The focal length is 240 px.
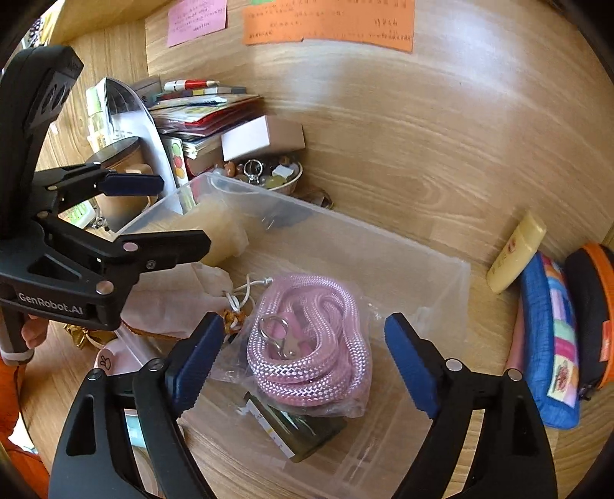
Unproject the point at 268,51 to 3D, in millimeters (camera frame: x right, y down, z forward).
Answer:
(-43, -250, 210)

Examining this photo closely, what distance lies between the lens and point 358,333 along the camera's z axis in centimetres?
13.8

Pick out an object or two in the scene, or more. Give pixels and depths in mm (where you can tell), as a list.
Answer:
- wooden bench (402, 153): 227 mm
- bagged pink rope (307, 341)

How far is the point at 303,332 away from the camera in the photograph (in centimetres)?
13.6

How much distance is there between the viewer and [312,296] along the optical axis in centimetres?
16.5

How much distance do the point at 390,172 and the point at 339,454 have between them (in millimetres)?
276

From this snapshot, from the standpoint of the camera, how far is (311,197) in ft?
0.96

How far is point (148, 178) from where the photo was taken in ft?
0.51

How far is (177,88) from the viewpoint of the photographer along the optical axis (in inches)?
9.64

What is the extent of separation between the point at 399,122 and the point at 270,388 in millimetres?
258

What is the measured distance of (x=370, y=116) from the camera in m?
0.22

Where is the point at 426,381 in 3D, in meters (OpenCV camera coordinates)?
(0.042, 0.044, 0.065)

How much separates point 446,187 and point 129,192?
1.012 ft

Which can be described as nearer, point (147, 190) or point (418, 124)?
point (147, 190)

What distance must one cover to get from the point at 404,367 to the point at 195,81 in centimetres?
38.7

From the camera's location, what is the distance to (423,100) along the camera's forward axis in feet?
0.58

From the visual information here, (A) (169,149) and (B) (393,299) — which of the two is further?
(A) (169,149)

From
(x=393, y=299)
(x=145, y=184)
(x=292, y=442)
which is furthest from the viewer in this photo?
(x=393, y=299)
